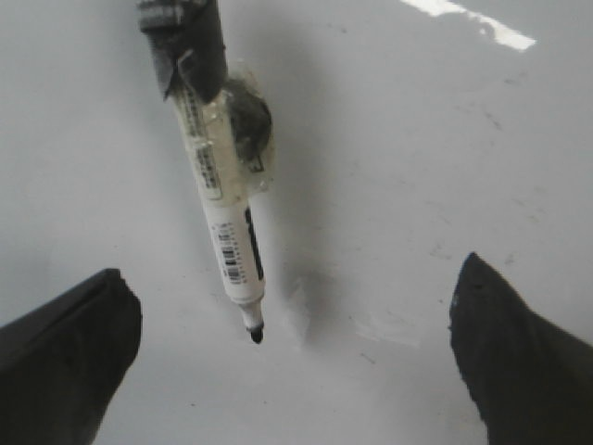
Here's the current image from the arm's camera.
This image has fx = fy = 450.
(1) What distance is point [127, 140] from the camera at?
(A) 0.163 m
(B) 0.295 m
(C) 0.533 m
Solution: A
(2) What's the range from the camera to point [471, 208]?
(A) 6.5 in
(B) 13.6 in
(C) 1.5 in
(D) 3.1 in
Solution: A
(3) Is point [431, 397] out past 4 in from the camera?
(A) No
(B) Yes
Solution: B
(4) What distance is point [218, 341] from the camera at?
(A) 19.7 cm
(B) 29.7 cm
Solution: A
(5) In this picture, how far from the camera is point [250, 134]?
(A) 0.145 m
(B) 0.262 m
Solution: A
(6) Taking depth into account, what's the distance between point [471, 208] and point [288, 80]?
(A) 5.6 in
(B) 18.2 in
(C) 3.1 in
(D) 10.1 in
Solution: C
